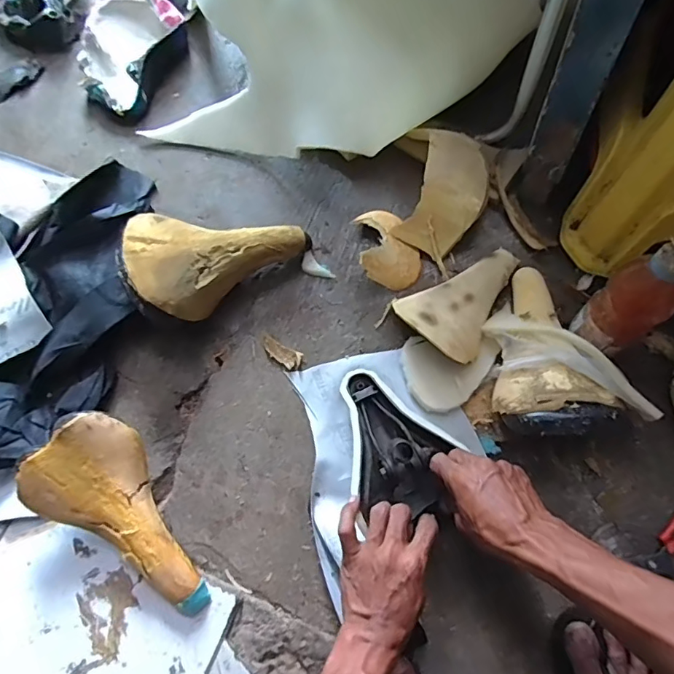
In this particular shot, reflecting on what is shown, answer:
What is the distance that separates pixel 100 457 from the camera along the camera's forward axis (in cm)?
57.4

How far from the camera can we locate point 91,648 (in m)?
0.581

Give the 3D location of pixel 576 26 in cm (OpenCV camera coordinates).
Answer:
(22.9, -29.7, 44.7)

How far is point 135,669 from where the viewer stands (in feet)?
1.863

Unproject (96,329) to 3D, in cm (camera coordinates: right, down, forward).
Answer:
(-30.6, -1.0, 65.2)

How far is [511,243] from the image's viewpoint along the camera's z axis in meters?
0.681

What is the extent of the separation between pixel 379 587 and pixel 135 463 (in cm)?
30.6

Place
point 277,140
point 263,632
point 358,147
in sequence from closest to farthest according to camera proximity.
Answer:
1. point 263,632
2. point 358,147
3. point 277,140

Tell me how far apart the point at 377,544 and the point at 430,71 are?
0.608m

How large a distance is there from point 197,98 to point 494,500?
2.452 feet

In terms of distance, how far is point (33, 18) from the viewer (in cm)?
86.1

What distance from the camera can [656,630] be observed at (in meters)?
0.350

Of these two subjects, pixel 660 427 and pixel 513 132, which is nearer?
pixel 660 427

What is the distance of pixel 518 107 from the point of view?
639mm

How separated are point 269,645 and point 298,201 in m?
0.568

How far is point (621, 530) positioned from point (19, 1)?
1249 millimetres

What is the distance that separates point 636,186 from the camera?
1.710 feet

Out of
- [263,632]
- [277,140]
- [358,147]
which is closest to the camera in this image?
[263,632]

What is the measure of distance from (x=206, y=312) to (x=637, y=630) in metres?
0.548

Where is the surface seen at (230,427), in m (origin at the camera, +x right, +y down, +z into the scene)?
(-0.135, 0.115, 0.646)

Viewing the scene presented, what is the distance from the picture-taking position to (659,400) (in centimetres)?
58.5

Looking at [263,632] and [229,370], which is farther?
[229,370]

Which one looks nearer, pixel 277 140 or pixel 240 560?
pixel 240 560
